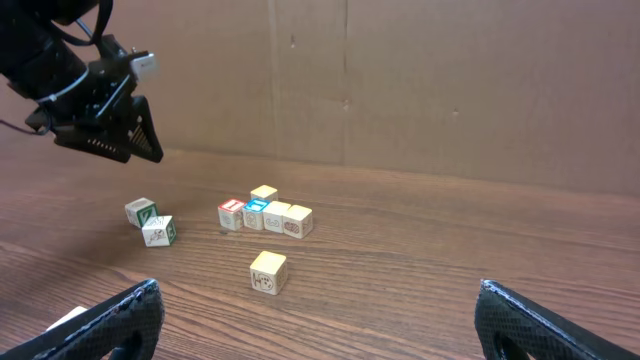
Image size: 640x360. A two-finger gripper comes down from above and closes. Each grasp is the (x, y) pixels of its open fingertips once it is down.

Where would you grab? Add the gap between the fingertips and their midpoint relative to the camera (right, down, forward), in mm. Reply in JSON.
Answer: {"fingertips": [[134, 238], [189, 234]], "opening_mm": 70, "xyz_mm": [-206, 77, 429]}

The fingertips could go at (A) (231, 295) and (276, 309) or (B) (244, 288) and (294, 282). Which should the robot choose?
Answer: B

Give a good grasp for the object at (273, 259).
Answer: [[243, 273], [299, 284]]

